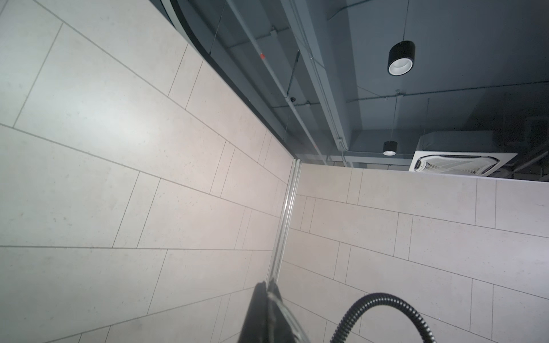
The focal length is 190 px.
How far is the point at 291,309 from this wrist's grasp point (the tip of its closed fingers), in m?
0.718

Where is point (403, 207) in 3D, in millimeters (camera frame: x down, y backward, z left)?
(88, -622, -443)

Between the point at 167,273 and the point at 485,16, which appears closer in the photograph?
the point at 167,273

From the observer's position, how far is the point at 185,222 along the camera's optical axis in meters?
0.398

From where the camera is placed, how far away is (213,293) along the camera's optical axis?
0.491 m

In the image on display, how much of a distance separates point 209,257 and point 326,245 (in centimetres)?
42.9

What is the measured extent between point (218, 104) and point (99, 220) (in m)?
0.291

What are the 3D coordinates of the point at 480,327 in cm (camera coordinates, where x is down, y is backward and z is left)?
(34.3, -47.5, -53.0)

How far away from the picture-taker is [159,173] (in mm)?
343

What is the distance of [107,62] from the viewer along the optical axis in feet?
0.887

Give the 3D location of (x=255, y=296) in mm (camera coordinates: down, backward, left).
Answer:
(47, -82, 5)

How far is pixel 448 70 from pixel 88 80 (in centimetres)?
300.2

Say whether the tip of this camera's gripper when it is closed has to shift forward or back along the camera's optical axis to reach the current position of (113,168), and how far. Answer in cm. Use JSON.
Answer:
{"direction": "forward", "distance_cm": 19.6}

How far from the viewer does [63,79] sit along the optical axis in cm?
24.0

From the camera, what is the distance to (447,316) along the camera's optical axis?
19.95 inches

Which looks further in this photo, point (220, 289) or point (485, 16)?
point (485, 16)

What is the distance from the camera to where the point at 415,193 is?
618mm

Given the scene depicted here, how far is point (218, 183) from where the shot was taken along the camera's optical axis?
1.487 ft

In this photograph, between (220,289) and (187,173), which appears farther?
(220,289)

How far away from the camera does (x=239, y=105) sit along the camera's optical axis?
484 mm

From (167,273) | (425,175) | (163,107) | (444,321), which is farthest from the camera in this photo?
(425,175)

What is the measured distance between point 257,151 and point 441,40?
243.2 centimetres

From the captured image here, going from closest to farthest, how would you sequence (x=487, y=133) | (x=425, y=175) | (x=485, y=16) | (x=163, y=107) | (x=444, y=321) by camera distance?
(x=163, y=107) → (x=444, y=321) → (x=425, y=175) → (x=485, y=16) → (x=487, y=133)

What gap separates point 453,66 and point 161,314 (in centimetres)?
302.0

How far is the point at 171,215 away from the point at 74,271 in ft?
0.476

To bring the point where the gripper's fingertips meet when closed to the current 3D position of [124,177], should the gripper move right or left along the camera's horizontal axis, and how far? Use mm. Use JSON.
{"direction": "left", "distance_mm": 226}

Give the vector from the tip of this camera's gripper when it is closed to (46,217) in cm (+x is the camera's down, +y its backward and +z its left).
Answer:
(-0.5, -14.7, 27.9)
